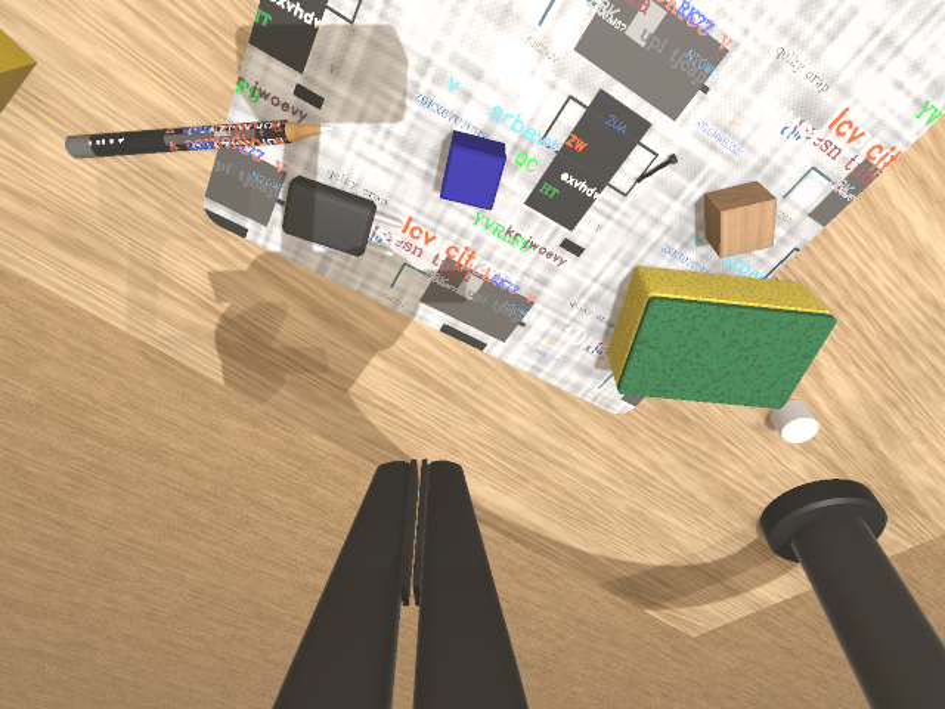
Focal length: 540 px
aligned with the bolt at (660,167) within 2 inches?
No.
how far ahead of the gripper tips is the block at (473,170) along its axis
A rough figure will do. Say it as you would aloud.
Seven inches.
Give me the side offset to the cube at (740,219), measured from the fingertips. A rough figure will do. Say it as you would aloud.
Right six inches.
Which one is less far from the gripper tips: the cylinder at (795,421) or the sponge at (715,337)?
The sponge.
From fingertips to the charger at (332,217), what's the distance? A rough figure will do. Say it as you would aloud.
Eight inches.
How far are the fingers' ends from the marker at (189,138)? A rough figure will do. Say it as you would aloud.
Nine inches.
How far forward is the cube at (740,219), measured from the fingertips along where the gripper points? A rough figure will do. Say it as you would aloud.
Seven inches.
